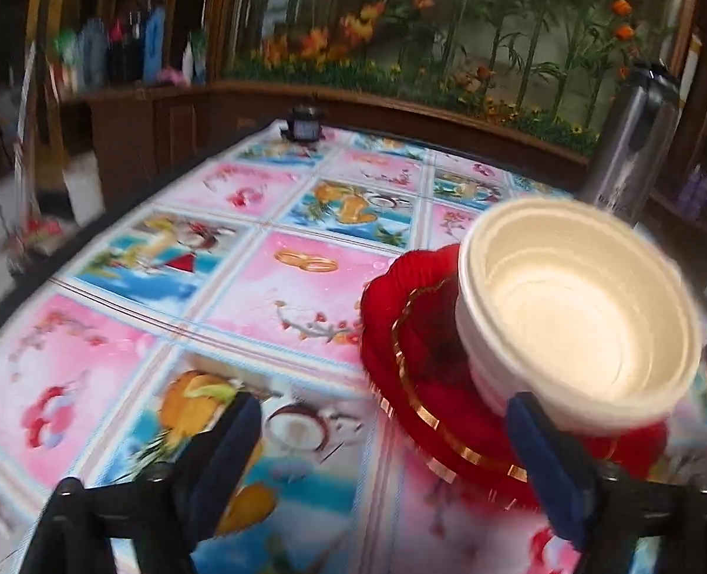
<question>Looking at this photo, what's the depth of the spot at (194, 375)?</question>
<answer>19.6 centimeters</answer>
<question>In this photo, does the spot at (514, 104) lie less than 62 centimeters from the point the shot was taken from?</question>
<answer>no</answer>
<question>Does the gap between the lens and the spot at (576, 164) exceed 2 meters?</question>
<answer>no</answer>
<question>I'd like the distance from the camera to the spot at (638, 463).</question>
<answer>12.8 centimeters</answer>
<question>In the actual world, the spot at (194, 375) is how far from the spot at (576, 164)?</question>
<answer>144.0 centimeters</answer>
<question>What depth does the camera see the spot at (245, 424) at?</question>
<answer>9.8 centimeters</answer>
